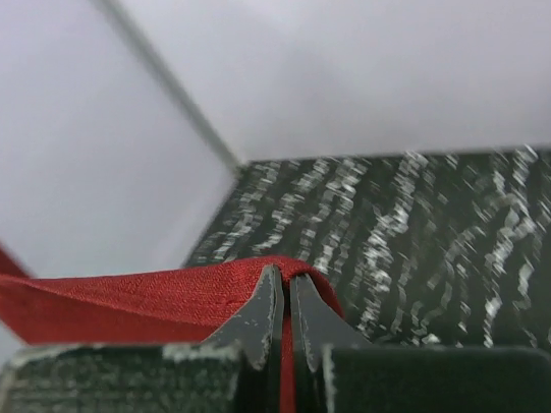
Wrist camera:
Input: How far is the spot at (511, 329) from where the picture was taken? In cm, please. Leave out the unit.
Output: 54.4
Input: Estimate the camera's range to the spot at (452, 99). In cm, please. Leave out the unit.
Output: 72.4
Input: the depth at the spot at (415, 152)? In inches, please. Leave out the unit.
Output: 34.5
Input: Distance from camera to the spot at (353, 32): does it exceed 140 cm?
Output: no
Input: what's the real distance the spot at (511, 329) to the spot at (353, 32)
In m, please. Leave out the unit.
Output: 0.544
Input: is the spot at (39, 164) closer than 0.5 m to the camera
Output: no
